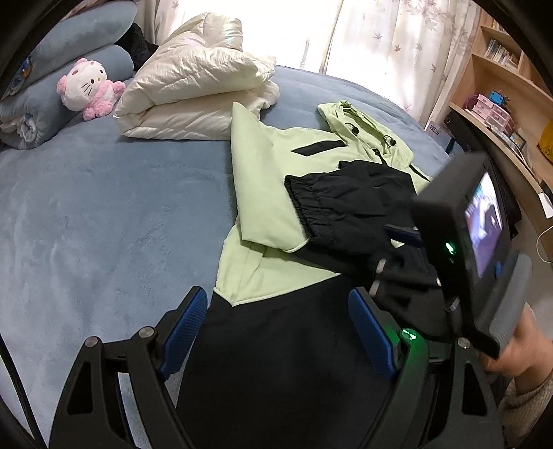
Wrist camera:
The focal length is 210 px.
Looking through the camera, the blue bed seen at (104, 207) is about 21.3 centimetres away.
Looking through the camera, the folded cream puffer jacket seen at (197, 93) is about 26.9 centimetres away.
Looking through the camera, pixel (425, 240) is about 7.7 centimetres away.
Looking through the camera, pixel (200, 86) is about 25.7 centimetres away.
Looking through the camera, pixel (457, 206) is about 6.0 centimetres away.
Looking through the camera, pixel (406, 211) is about 30.8 centimetres away.
